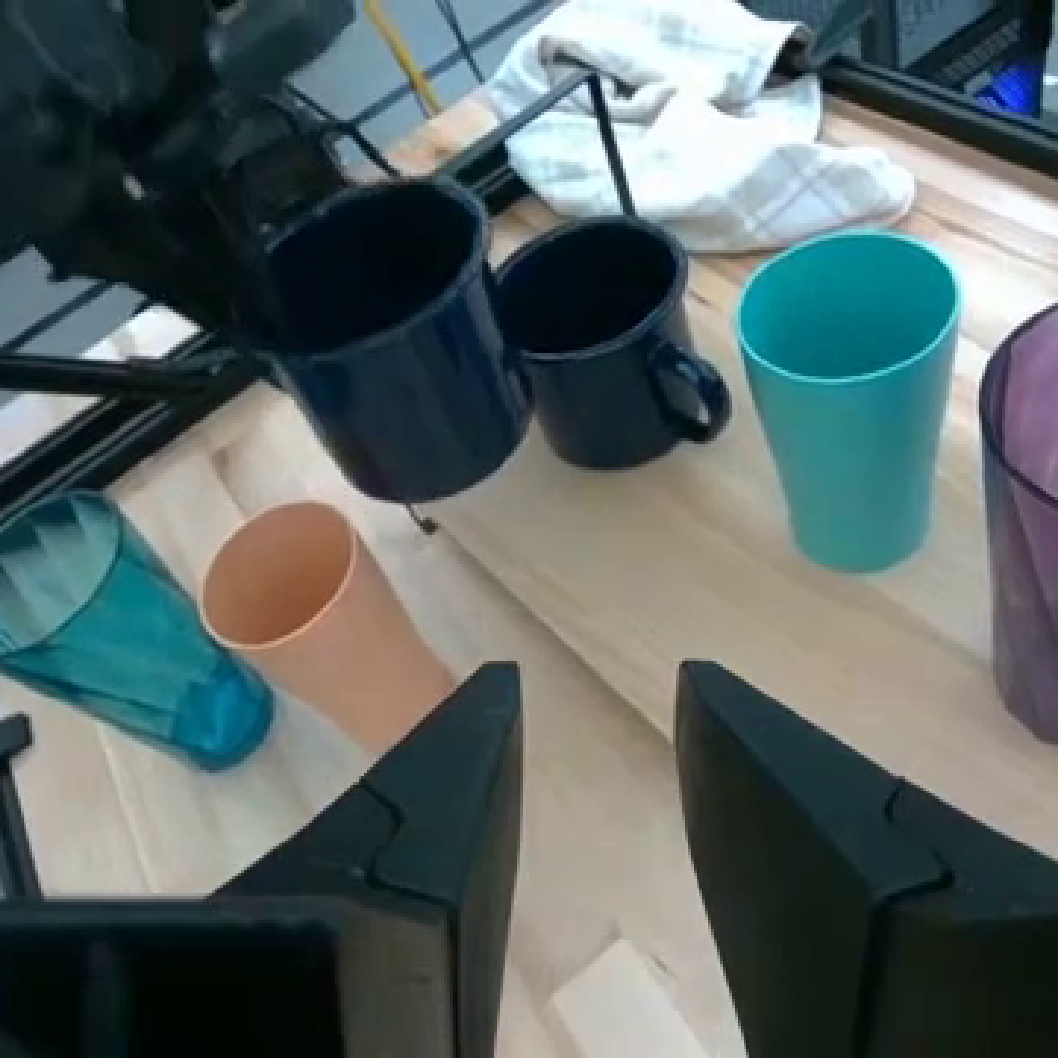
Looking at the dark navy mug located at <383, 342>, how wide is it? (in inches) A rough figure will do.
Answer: around 3 in
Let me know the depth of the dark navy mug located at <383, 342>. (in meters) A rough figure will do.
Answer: around 0.32 m
